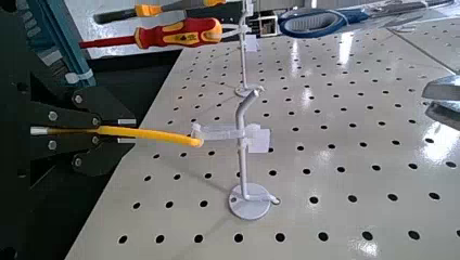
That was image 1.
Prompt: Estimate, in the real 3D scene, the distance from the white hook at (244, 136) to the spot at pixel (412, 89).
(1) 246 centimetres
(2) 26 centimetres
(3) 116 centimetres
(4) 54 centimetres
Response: 2

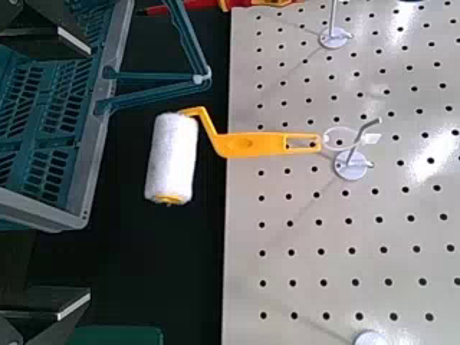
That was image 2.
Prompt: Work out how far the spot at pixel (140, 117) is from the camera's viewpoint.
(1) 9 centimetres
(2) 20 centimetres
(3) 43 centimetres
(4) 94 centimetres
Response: 3

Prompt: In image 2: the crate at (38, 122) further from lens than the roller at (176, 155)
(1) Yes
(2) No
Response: 1

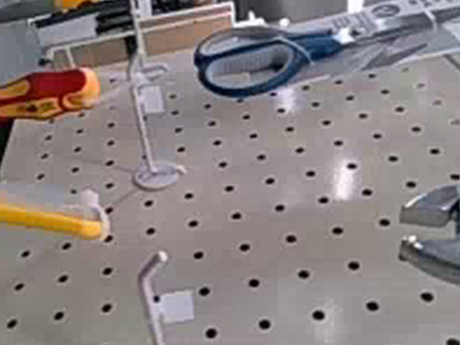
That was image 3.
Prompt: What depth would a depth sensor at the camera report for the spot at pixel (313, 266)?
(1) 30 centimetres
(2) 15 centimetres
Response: 1

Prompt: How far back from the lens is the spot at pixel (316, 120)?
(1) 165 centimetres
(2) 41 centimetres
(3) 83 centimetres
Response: 2

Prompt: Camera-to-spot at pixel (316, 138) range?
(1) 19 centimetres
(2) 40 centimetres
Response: 2

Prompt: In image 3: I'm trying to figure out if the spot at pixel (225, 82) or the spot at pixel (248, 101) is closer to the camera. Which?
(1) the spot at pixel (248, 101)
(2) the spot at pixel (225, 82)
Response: 2

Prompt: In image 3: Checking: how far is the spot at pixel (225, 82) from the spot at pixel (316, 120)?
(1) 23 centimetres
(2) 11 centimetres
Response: 2

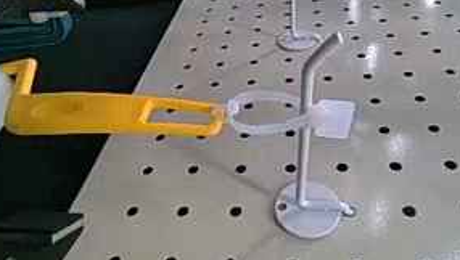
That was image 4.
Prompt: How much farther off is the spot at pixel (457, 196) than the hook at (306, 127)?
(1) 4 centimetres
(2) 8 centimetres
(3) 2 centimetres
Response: 1

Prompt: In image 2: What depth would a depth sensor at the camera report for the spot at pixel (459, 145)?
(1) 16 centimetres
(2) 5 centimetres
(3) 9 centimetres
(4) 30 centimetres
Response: 4

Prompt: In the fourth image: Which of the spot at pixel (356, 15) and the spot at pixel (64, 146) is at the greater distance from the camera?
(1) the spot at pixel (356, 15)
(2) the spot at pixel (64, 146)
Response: 1

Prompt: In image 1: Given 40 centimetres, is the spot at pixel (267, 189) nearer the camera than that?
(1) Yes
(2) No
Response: 1

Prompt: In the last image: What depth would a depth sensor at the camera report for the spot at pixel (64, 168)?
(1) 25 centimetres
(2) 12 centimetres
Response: 1

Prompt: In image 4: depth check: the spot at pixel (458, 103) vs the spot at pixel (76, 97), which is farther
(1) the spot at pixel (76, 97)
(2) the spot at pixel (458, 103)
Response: 2

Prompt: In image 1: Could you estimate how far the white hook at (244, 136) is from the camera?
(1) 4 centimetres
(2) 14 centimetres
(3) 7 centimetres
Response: 2

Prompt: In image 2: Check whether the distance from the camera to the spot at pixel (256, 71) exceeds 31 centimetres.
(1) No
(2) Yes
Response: 2

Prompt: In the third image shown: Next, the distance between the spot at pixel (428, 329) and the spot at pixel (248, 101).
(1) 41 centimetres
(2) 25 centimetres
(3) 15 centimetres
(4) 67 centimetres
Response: 2

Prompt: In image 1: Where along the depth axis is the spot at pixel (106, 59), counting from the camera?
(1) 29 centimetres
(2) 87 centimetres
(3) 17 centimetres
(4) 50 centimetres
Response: 4

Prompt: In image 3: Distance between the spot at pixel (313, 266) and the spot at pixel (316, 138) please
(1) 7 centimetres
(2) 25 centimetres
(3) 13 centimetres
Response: 3

